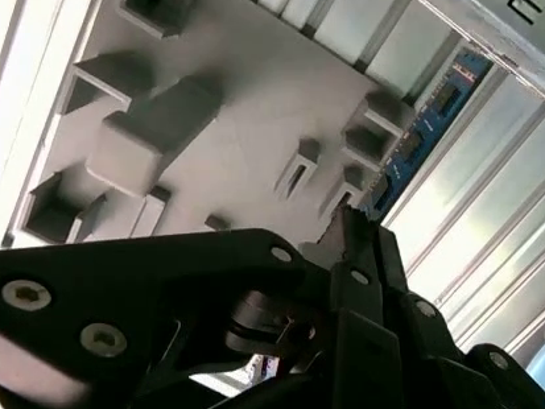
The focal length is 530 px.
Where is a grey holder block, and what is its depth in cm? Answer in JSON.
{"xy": [122, 75], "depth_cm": 32.4}
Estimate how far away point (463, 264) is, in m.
0.41
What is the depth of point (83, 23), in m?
0.33
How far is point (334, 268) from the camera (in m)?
0.13
